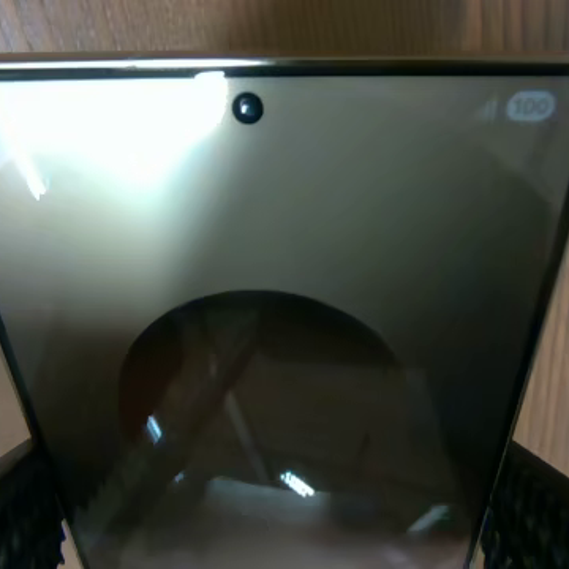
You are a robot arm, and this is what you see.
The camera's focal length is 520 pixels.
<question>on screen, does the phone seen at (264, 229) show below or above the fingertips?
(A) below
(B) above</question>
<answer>B</answer>
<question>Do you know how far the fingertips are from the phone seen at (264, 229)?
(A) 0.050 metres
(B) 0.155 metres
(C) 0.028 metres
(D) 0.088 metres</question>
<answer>A</answer>
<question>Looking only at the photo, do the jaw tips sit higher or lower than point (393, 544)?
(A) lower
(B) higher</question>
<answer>B</answer>
